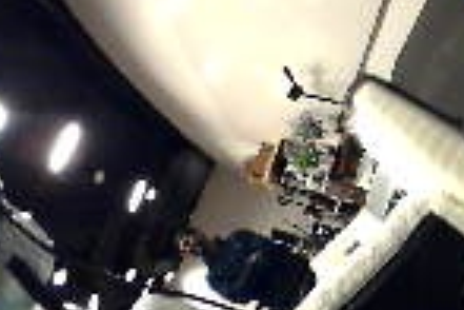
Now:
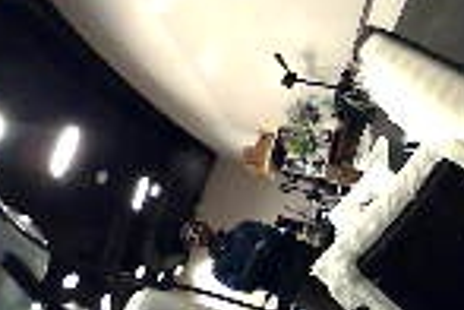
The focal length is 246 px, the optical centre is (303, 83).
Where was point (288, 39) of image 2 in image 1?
[296, 53]
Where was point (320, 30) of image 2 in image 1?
[328, 45]
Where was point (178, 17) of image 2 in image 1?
[187, 23]
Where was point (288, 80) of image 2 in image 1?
[294, 93]
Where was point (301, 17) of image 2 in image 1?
[310, 31]
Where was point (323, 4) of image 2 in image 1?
[333, 20]
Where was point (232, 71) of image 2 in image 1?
[237, 80]
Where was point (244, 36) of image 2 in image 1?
[252, 46]
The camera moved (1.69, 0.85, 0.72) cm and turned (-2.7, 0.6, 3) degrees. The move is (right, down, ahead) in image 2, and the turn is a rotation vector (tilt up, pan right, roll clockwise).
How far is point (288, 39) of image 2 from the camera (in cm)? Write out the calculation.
In image 1: (296, 53)
Lens distortion: small
Corrected for the turn = (296, 53) rotated by (2.7, -0.6, -3) degrees = (291, 42)
Parallax in x = 291 − 288 = 3 px, too small to triangulate
Depth ≈ 136.6 cm
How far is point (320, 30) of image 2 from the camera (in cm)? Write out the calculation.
In image 1: (328, 45)
Lens distortion: small
Corrected for the turn = (328, 45) rotated by (2.7, -0.6, -3) degrees = (323, 32)
Parallax in x = 323 − 320 = 3 px, too small to triangulate
Depth ≈ 123.3 cm
